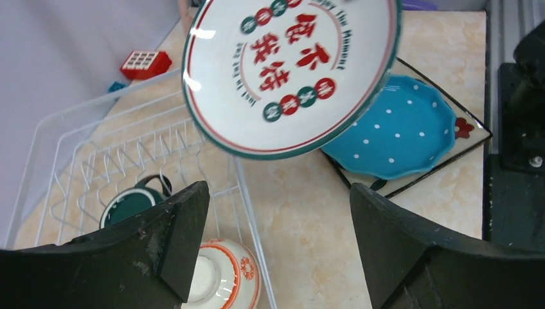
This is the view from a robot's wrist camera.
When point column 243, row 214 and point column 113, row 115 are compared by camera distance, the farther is point column 113, row 115.
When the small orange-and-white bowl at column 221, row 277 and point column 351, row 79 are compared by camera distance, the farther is the small orange-and-white bowl at column 221, row 277.
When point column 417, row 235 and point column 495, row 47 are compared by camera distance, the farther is point column 495, row 47.
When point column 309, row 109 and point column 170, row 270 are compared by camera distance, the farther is point column 309, row 109.
